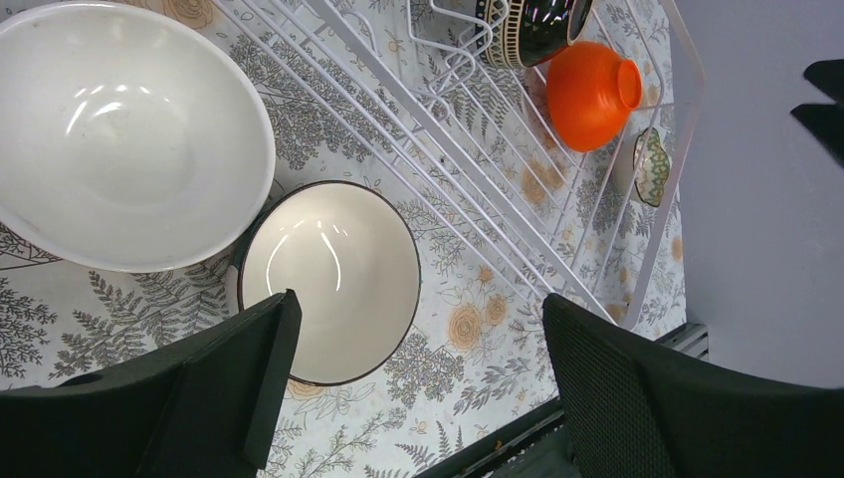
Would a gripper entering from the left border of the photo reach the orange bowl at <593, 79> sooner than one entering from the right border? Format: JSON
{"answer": "no"}
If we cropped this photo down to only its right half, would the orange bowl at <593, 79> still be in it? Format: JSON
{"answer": "yes"}
